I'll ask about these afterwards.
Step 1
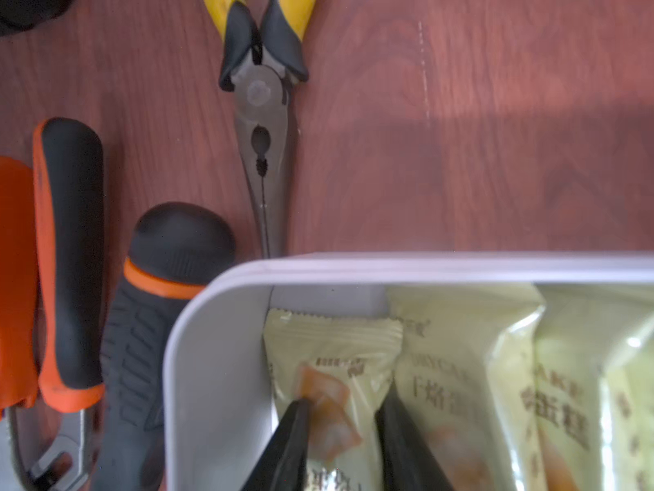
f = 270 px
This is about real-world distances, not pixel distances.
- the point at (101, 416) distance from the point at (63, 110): 14 centimeters.
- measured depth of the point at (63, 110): 14 centimeters.
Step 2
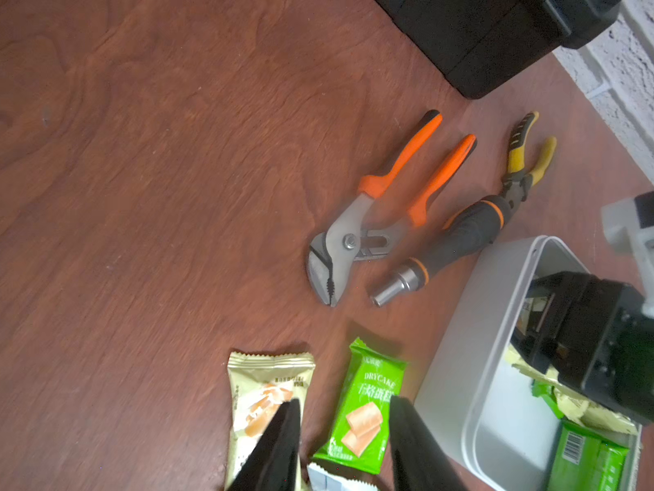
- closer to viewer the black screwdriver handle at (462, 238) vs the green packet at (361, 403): The green packet.
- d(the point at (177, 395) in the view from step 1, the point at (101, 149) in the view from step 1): 11 centimeters.
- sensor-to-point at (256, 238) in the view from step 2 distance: 19 centimeters.
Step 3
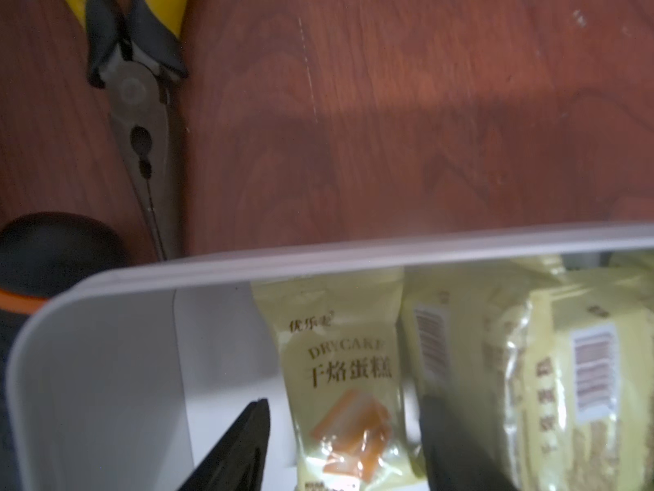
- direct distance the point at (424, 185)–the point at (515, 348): 6 centimeters.
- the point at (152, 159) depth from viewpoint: 11 centimeters.
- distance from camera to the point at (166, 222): 11 centimeters.
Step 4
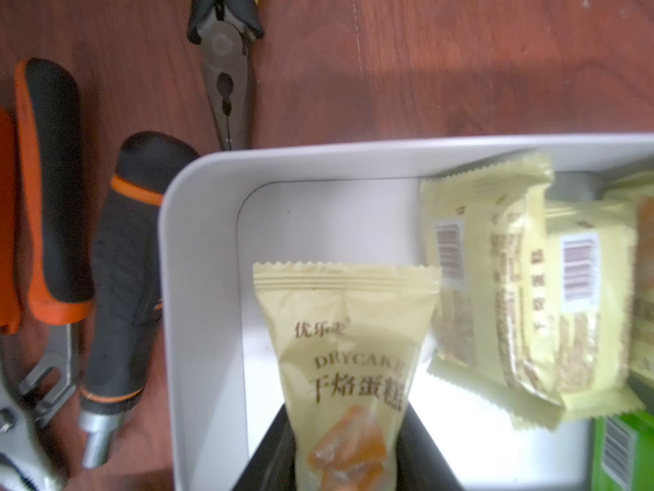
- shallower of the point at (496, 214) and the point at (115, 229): The point at (496, 214).
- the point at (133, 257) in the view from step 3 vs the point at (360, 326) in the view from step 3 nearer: The point at (360, 326) in the view from step 3.
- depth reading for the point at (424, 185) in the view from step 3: 11 centimeters.
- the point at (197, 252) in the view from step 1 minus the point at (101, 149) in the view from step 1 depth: -3 centimeters.
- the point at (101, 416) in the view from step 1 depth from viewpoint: 14 centimeters.
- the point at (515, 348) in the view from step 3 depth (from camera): 7 centimeters.
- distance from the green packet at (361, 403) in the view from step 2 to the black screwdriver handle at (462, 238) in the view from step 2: 14 centimeters.
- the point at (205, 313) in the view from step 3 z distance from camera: 12 centimeters.
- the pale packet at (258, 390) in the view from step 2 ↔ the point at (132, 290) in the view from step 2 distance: 9 centimeters.
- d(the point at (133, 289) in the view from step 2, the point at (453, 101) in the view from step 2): 31 centimeters.
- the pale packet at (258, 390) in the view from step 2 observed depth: 17 centimeters.
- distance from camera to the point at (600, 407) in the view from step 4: 10 centimeters.
